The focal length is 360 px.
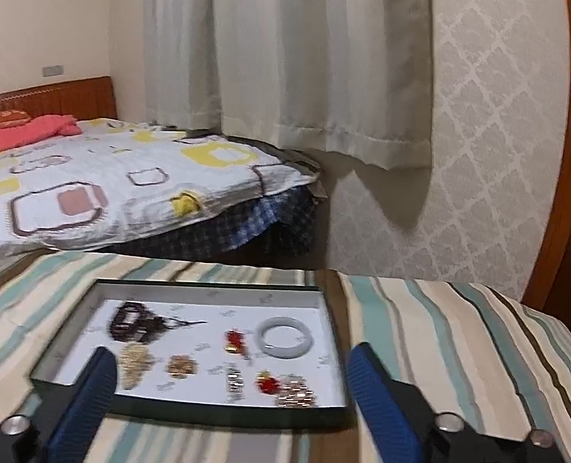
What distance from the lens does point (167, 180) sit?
955mm

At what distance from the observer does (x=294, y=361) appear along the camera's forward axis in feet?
1.292

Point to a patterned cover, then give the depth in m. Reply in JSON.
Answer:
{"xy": [55, 204], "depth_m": 0.757}

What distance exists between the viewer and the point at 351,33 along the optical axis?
0.834 metres

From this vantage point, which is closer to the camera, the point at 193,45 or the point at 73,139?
the point at 193,45

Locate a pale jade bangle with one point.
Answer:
(286, 337)

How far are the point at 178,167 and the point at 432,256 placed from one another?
77.6cm

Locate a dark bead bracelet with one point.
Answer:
(133,321)

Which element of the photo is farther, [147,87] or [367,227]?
[147,87]

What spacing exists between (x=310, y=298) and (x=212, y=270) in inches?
7.66

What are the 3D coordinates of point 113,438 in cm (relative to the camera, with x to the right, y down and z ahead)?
(-15.6, 19.5, 26.6)

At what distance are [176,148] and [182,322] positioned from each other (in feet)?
3.040

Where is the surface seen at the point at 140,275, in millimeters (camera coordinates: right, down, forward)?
(-235, 71, 548)

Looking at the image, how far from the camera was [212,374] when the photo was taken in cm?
36.5

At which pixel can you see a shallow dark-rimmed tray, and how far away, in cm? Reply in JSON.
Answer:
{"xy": [183, 414], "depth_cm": 29.1}

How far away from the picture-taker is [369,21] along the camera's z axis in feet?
2.450

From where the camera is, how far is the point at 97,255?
0.622 m

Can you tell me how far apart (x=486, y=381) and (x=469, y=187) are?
1.856ft

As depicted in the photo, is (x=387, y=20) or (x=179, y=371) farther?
(x=387, y=20)

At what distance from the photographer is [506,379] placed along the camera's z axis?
14.39 inches

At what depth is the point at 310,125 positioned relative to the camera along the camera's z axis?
103.8 centimetres
